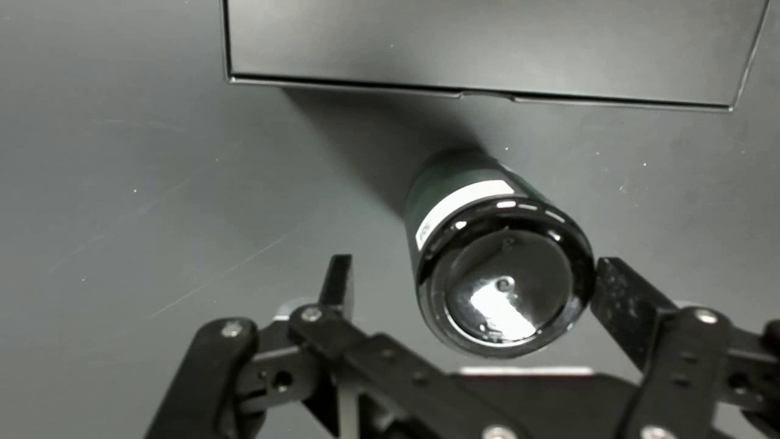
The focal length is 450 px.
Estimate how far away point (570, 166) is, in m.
0.262
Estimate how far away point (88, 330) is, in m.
0.289
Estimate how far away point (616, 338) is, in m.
0.144
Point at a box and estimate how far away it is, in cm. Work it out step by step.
Location: (481, 49)
Opposite edges: (225, 56), (754, 56)
Size in pixels = 754 - 225 = 529 px
Real size ≈ 19.9 cm
Depth = focal length * real size / size in pixels = 450 * 19.9 / 529 = 16.9 cm
